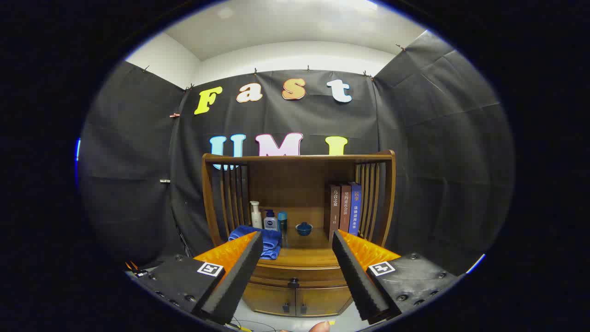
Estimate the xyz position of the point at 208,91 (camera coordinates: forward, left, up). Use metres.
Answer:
(1.120, 0.919, 0.949)

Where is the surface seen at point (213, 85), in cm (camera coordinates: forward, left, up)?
(112.6, 88.9, 104.0)

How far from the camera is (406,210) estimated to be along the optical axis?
80.5cm

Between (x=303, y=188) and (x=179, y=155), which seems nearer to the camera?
(x=303, y=188)

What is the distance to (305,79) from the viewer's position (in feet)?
3.682

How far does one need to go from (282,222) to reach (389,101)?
4.315ft

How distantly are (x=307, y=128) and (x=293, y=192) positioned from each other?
2.013 feet

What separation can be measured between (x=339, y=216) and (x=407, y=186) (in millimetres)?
651

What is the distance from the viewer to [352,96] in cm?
110.8

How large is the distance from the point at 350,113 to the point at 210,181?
1.141m

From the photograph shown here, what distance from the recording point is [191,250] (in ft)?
3.428

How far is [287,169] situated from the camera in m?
0.735

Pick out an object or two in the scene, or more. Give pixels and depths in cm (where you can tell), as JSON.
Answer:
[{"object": "countertop", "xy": [313, 251], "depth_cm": 48.3}, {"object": "small blue bowl", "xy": [303, 228], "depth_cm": 61.6}, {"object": "folded blue towel", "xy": [265, 240]}, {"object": "white pump bottle", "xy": [256, 214], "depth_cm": 60.9}, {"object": "drawer", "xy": [295, 275], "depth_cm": 37.3}]

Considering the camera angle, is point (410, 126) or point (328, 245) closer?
point (328, 245)

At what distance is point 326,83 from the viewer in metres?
1.117

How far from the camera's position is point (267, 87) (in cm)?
111.5

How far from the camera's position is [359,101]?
1.105 m

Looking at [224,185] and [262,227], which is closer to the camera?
[224,185]
